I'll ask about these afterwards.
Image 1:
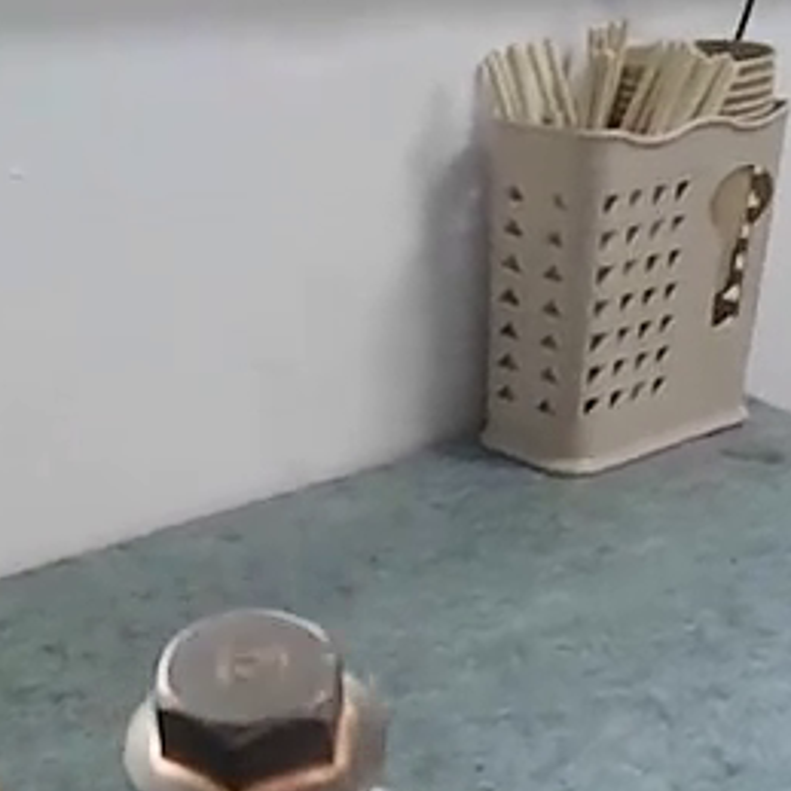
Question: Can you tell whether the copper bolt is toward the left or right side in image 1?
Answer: left

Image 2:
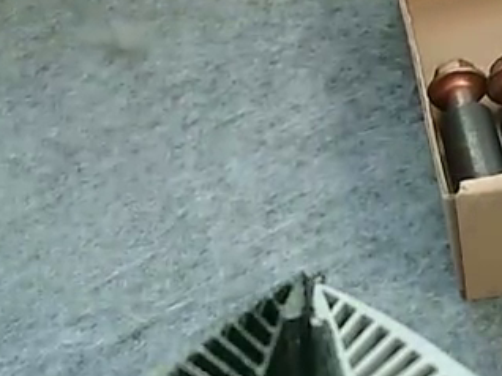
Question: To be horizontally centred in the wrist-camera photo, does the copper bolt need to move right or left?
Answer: left

